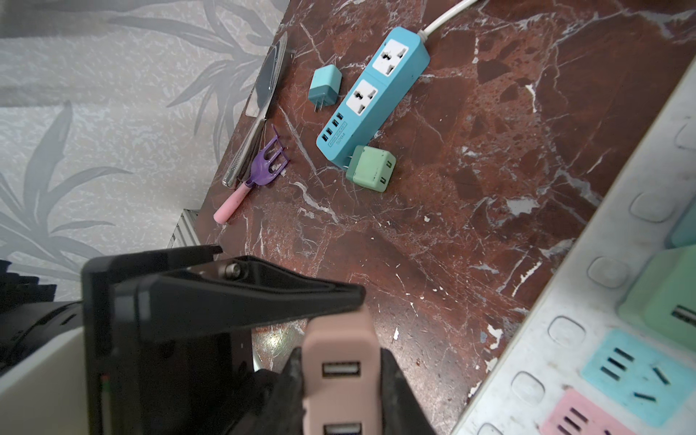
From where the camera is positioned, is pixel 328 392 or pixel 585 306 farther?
pixel 585 306

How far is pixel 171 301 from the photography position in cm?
8.9

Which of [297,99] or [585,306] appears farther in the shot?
[297,99]

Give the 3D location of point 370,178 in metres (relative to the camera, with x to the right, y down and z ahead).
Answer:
(0.035, -0.041, 0.272)

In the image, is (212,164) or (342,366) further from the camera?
(212,164)

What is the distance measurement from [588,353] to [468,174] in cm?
14.8

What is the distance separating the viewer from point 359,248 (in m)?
0.30

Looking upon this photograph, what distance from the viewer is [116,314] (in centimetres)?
8.7

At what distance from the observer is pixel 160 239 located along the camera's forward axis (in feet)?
2.13

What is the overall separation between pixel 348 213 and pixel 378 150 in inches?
3.30

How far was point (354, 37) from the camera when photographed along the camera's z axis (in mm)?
370

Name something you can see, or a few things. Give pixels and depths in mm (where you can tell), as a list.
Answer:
- green charger (371, 168): 274 mm
- teal charger (324, 88): 350 mm
- long white plastic power strip (564, 301): 157 mm
- green cube (662, 301)
- blue plastic strip (372, 94): 288 mm
- red-brown marble worktop (470, 189): 232 mm

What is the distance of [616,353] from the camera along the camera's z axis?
0.14 metres

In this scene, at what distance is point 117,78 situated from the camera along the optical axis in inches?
18.52

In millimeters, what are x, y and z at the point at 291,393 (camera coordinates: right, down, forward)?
(-13, 47, 71)

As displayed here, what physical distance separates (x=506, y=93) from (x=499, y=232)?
123 mm

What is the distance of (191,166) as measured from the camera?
2.016 feet

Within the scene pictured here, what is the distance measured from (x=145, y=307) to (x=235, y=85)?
0.63m
